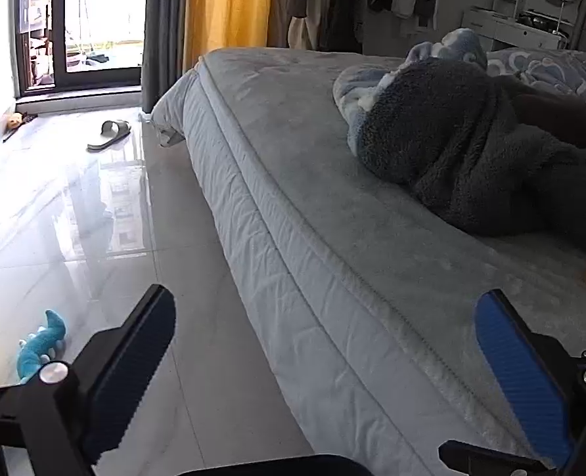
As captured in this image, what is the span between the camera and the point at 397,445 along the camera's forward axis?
29.3 centimetres

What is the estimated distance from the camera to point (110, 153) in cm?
143.8

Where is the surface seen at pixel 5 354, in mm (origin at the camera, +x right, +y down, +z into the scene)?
(-610, 270, 676)

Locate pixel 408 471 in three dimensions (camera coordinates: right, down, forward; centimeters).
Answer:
(8.7, 19.1, 27.7)

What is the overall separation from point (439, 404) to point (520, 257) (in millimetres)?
215

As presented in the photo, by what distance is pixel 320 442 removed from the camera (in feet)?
1.399

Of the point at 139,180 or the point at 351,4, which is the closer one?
the point at 139,180

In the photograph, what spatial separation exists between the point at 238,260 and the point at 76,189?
35.21 inches

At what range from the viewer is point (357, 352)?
13.63 inches

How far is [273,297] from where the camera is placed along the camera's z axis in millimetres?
489

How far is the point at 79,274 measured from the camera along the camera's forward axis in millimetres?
910

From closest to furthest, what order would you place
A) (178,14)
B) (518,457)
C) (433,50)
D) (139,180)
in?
1. (518,457)
2. (433,50)
3. (139,180)
4. (178,14)

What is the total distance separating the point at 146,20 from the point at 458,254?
1686 millimetres

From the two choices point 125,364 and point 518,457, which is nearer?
point 125,364

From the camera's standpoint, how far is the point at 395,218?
43.0 cm

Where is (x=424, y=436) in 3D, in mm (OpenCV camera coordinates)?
(96, 156, 274)

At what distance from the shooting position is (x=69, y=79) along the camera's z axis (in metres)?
1.823

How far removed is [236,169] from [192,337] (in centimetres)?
37.6

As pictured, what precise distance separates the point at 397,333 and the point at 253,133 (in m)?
0.431

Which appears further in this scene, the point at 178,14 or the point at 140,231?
the point at 178,14

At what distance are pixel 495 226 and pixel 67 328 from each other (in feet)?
2.736

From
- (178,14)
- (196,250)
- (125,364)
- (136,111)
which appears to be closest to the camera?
(125,364)

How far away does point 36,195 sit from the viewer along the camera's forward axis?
114.7 cm
